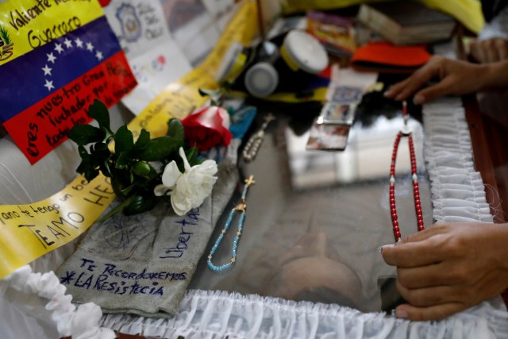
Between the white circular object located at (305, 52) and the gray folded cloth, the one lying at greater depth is the white circular object.
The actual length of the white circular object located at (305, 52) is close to 8.4 cm.
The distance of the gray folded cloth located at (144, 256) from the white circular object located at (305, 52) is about 45.5 cm.
